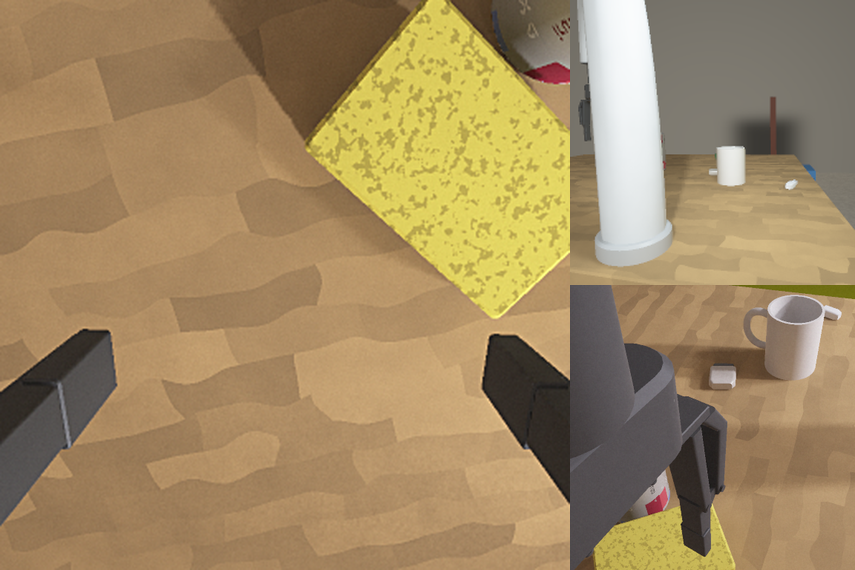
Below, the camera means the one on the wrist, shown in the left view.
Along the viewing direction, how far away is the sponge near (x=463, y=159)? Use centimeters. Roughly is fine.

16 centimeters.

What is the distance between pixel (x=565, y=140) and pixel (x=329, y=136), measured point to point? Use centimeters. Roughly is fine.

9 centimeters.

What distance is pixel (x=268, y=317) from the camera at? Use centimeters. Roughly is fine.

23 centimeters.

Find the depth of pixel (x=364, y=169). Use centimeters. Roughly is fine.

17 centimeters.

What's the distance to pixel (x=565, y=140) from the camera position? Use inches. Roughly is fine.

6 inches.

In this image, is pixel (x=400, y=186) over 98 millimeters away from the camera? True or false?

True.

